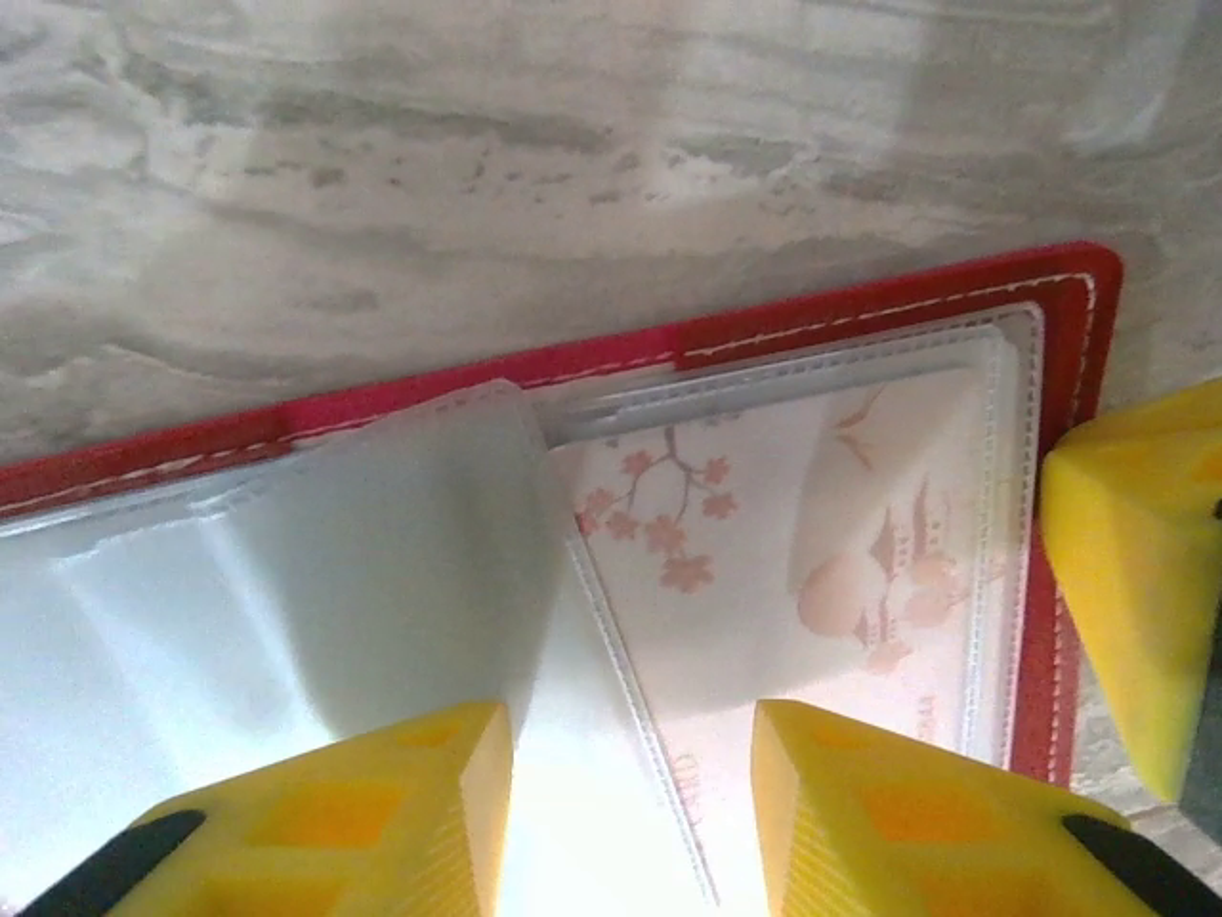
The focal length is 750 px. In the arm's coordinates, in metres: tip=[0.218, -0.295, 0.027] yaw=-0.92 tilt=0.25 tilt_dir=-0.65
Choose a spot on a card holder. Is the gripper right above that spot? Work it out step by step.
Card holder: pixel (568, 558)
Spot straight below the gripper: (621, 712)
Error right in the image ~ -0.006 m
Error up in the image ~ 0.025 m
Image right, in the arm's axes = (cos(yaw), sin(yaw)) = (cos(-0.92), sin(-0.92)) = (0.606, -0.796)
Image up, in the arm's axes = (-sin(yaw), cos(yaw)) = (0.796, 0.606)
Move = error right * image right + error up * image up = -0.006 * (0.606, -0.796) + 0.025 * (0.796, 0.606) = (0.016, 0.020) m
Target = tip + move = (0.218, -0.295) + (0.016, 0.020) = (0.234, -0.275) m
Distance to move = sqrt(0.016**2 + 0.020**2) = 0.026 m
Lined up (within 0.02 m)? 0.026 >= 0.02, so no
